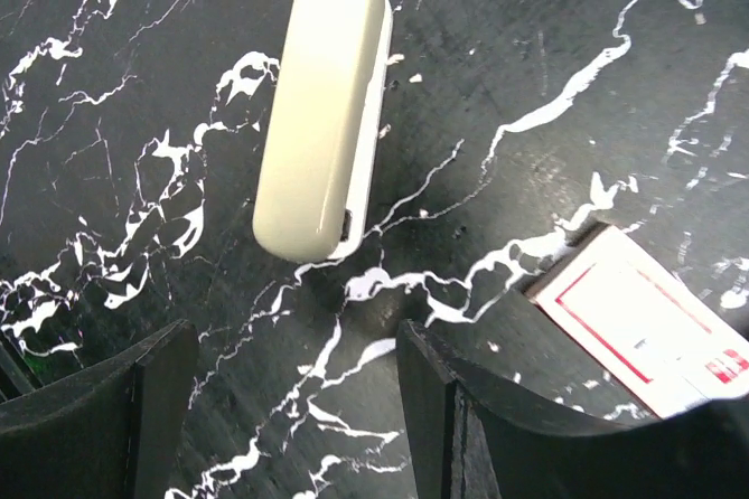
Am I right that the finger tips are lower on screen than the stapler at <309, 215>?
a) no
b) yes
b
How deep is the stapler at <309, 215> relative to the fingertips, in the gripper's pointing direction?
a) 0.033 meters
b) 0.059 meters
a
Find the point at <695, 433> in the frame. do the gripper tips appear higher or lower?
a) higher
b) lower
a
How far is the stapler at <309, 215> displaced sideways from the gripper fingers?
Right 0.005 meters
